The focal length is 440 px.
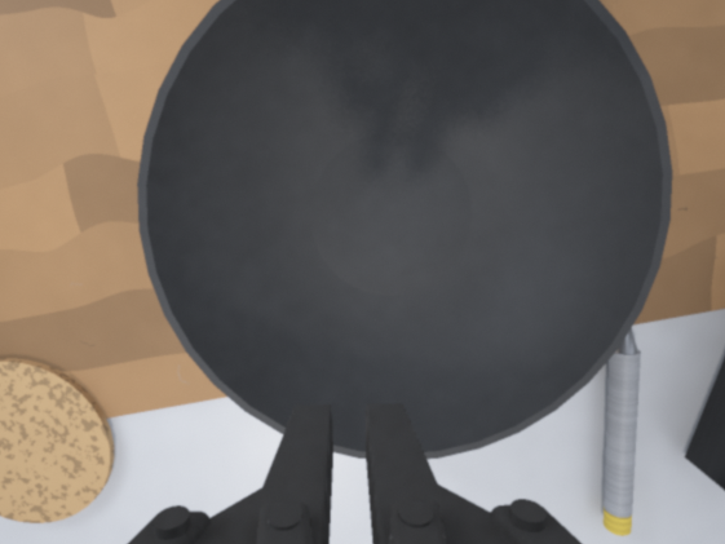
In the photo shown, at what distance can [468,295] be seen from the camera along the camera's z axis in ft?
0.64

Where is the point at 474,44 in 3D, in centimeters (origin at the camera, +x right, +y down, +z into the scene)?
(4.1, -8.2, 16.2)

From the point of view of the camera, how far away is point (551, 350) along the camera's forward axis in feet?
0.55

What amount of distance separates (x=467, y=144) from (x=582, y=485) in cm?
17.8

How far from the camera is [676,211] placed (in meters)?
0.19

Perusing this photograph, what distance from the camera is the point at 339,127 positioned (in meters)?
0.18

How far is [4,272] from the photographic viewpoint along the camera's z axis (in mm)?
199

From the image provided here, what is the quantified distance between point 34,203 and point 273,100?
4.78 inches

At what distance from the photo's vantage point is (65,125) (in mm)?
187

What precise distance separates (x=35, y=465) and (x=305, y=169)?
202mm

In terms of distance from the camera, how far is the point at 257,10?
5.54 inches

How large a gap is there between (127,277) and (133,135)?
0.06 metres

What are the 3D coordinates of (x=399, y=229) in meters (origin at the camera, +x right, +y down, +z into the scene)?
(0.016, -0.018, 0.191)

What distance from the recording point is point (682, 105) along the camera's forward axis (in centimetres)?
18.6
